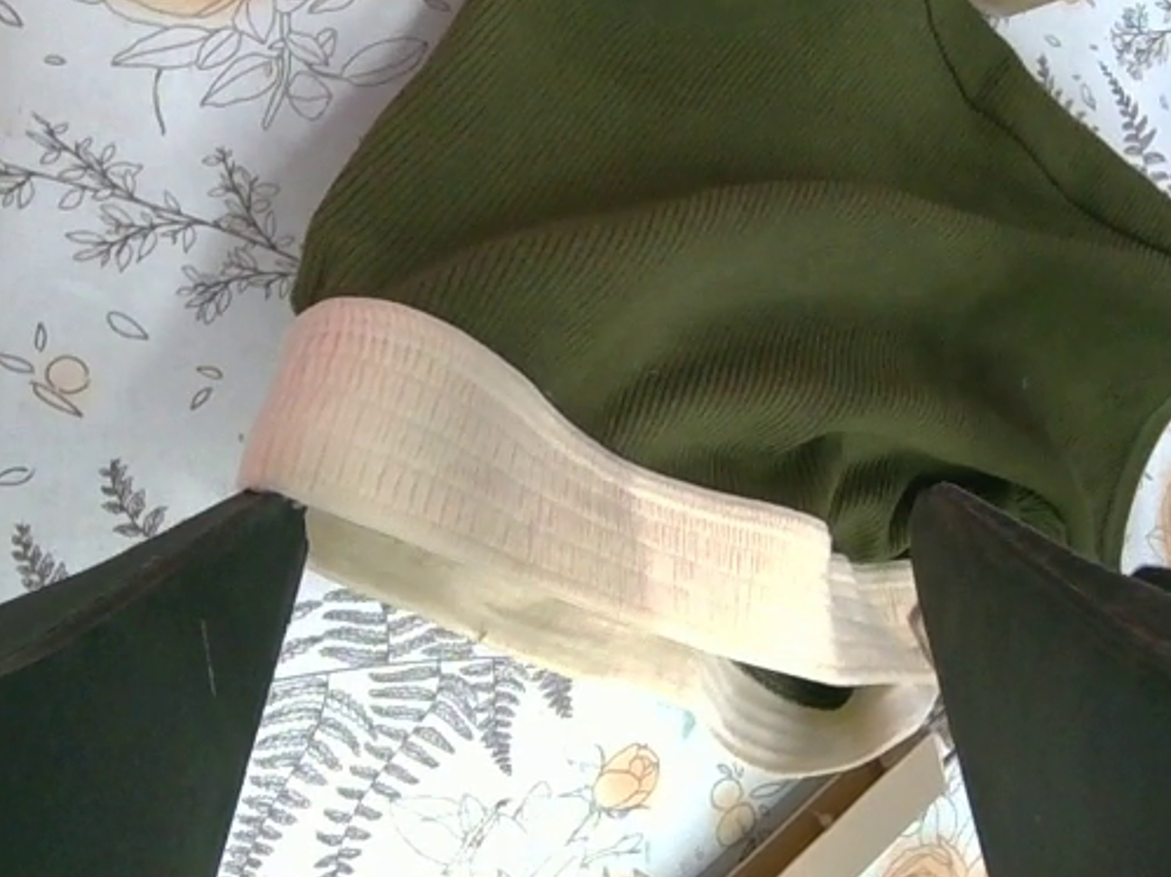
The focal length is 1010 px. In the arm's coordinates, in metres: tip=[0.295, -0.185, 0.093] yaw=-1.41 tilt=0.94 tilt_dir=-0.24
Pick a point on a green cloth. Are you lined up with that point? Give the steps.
Green cloth: pixel (726, 179)
Where the gripper would land if lowered straight down: (538, 488)
Offset right in the picture ≈ 0.071 m
Offset up in the picture ≈ 0.064 m
Picture right, in the arm's axes = (cos(yaw), sin(yaw)) = (cos(-1.41), sin(-1.41)) = (0.160, -0.987)
Picture up, in the arm's axes = (-sin(yaw), cos(yaw)) = (0.987, 0.160)
Move = offset right · picture right + offset up · picture up = 0.071 · (0.160, -0.987) + 0.064 · (0.987, 0.160) = (0.075, -0.060) m
Target = tip + move = (0.295, -0.185) + (0.075, -0.060) = (0.370, -0.245) m
Length of the move = √(0.075² + (-0.060)²) = 0.096 m
Lined up (within 0.02 m)? 0.096 ≥ 0.02, so no
